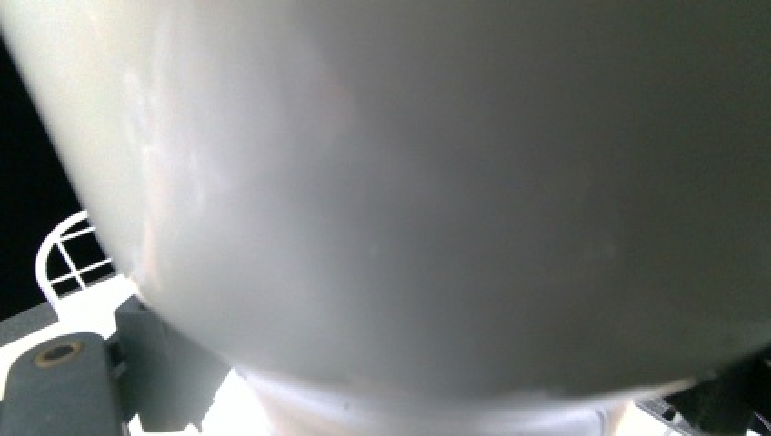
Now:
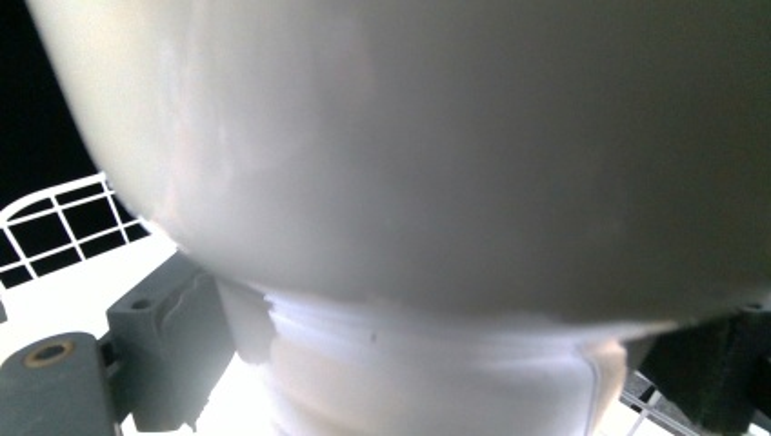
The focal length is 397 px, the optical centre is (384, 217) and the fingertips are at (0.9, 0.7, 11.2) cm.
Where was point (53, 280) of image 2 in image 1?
[100, 291]
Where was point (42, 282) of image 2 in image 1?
[90, 292]
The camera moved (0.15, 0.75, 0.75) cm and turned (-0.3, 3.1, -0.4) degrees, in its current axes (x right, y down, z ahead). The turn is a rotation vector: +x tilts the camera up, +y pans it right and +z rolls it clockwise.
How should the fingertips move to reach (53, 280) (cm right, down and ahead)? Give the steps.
Same point in image 1: (100, 291)
Lens distortion: small
Corrected for the turn = (100, 291) rotated by (0.3, -3.1, 0.4) degrees = (66, 290)
Disparity in x = 66 - 53 = 13 px
Pixels from centre = 66 - 384 = -318 px
Depth = (focal length · move right - pixels from centre · move ahead) / disparity = (397 · 0.15 - (-318) · 0.75) / 13 = (59.55 - (-238.5)) / 13 = 298.05 / 13 = 22.9 cm
Right of the camera ≈ -19.3 cm
Down from the camera ≈ 3.7 cm
From the fingertips = (right, down, depth) - fingertips = (-19.3, 3.7, 22.9) - (0.9, 0.7, 11.2) = (-20.2, 3.0, 11.7) cm
Is that point where the fingertips would close? no
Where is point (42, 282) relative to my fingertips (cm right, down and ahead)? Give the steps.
Same point in image 1: (90, 292)
Lens distortion: small
Corrected for the turn = (90, 292) rotated by (0.3, -3.1, 0.4) degrees = (55, 291)
Disparity in x = 55 - 42 = 13 px
Pixels from centre = 55 - 384 = -329 px
Depth = (focal length · move right - pixels from centre · move ahead) / disparity = (397 · 0.15 - (-329) · 0.75) / 13 = (59.55 - (-246.75)) / 13 = 306.3 / 13 = 23.6 cm
Right of the camera ≈ -20.6 cm
Down from the camera ≈ 3.9 cm
From the fingertips = (right, down, depth) - fingertips = (-20.6, 3.9, 23.6) - (0.9, 0.7, 11.2) = (-21.5, 3.2, 12.4) cm
Is that point where the fingertips would close? no
